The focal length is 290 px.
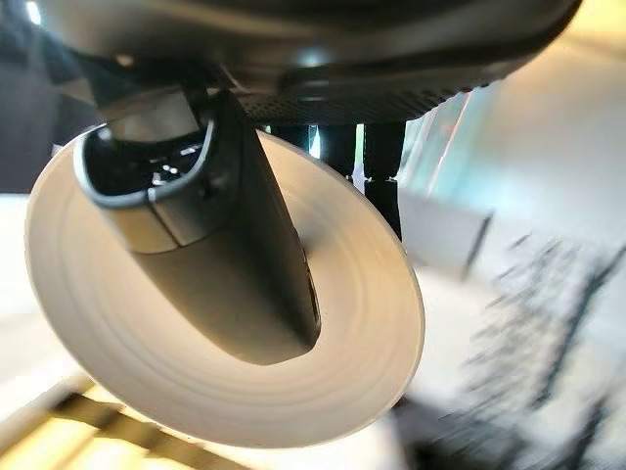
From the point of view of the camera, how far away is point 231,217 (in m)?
0.056

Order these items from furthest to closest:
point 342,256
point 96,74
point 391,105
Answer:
point 342,256 → point 391,105 → point 96,74

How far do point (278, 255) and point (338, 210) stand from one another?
1.48 inches

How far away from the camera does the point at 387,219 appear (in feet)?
0.381

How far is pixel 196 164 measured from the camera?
0.049m

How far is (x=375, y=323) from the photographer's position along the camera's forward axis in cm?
12.8

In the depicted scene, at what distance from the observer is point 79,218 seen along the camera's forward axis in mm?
121

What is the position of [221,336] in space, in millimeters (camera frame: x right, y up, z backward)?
(-26, -26, -85)

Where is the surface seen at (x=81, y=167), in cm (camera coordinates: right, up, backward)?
(-4.3, 1.4, -5.5)

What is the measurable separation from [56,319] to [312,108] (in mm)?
153

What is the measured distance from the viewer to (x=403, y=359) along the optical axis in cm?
12.4

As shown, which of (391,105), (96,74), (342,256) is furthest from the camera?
(342,256)

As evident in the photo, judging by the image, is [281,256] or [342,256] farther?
[342,256]

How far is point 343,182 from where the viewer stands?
0.092 meters

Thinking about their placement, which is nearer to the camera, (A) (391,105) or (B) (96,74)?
(B) (96,74)

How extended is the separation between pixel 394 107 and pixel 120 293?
14.8 centimetres

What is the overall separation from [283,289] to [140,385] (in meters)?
0.131

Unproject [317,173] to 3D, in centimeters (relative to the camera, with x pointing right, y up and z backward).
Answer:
(0.1, 2.2, -9.2)

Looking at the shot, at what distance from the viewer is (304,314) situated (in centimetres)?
9.1

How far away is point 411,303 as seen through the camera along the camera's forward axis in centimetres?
11.5

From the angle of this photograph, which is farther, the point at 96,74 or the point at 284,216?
the point at 284,216

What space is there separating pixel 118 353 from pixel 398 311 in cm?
14.3
